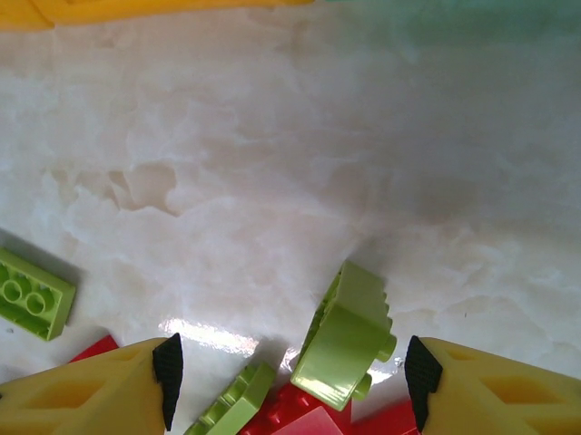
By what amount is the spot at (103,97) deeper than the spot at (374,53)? 0.028 m.
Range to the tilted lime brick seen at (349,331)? 0.122 m.
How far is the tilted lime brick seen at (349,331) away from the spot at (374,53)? 0.121 m.
